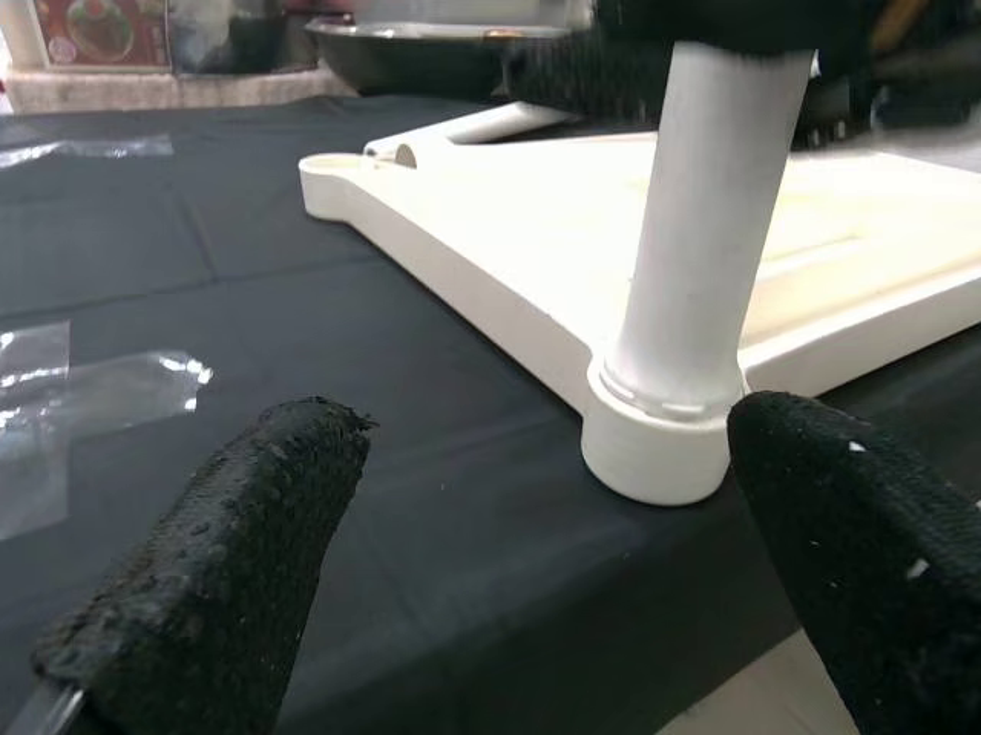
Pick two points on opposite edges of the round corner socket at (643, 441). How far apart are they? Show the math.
Physical span ≈ 5.0 cm
Opposite edges: (584, 415), (723, 477)
Span in the image = √((723 − 584)² + (477 − 415)²) = 152 px
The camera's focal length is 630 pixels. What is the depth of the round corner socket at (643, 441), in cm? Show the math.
Distance = focal length × physical span ÷ span in the image = 630 × 5.0 ÷ 152 = 20.7 cm
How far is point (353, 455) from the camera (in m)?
0.096
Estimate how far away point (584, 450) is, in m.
0.226
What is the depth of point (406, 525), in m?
0.198
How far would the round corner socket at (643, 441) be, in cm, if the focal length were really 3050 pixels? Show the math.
Distance = focal length × physical span ÷ span in the image = 3050 × 5.0 ÷ 152 = 100.3 cm
